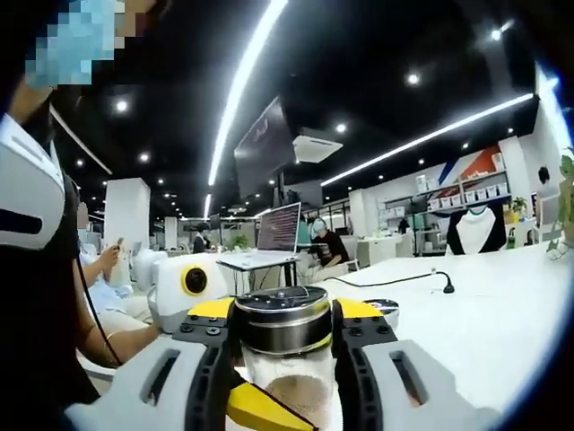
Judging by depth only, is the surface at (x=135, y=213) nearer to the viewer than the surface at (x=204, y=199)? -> yes
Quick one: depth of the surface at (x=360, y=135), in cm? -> 341
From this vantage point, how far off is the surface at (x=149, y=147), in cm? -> 295
